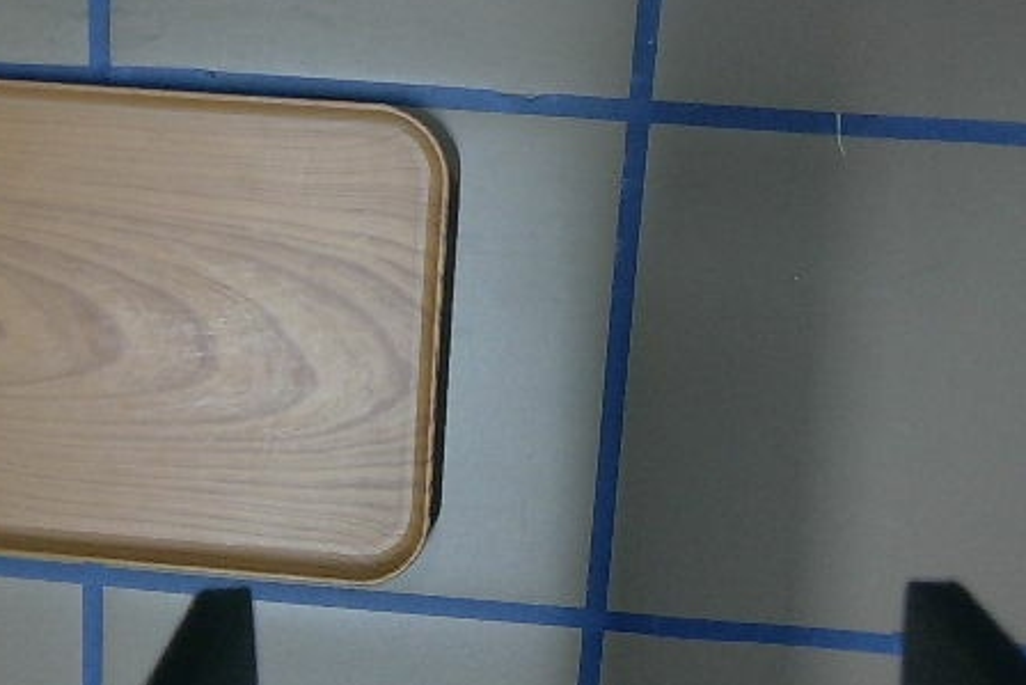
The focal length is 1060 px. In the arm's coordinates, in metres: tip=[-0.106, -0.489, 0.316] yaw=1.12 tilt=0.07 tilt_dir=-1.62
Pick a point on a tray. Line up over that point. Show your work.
Tray: pixel (99, 321)
Going straight down, the gripper lands at: (560, 260)
Error right in the picture ≈ -0.215 m
Error up in the picture ≈ -0.028 m
Picture right, in the arm's axes = (cos(yaw), sin(yaw)) = (cos(1.12), sin(1.12)) = (0.436, 0.900)
Picture up, in the arm's axes = (-sin(yaw), cos(yaw)) = (-0.900, 0.436)
Move = error right × picture right + error up × picture up = -0.215 × (0.436, 0.900) + (-0.028) × (-0.900, 0.436) = (-0.069, -0.206) m
Target = tip + move = (-0.106, -0.489) + (-0.069, -0.206) = (-0.175, -0.695) m
Distance to move = √((-0.069)² + (-0.206)²) = 0.217 m
Lined up before moving (within 0.02 m)? 0.217 ≥ 0.02, so no
